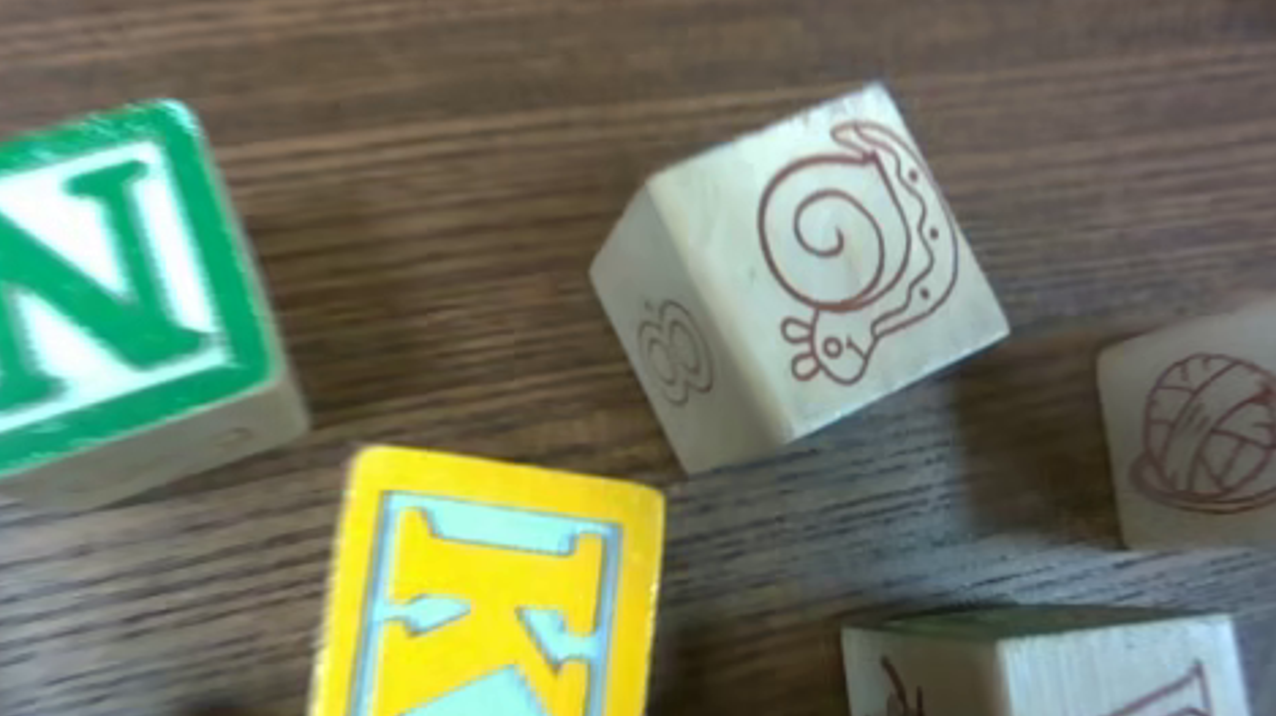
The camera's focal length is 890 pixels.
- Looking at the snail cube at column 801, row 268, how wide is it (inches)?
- The snail cube at column 801, row 268: about 1.5 in.
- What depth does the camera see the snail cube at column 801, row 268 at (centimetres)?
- Roughly 8.9 cm from the viewpoint.
